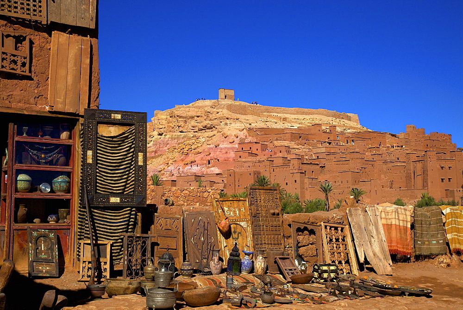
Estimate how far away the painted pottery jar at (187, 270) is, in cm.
854.7
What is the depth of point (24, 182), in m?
8.27
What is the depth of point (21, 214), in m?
8.27
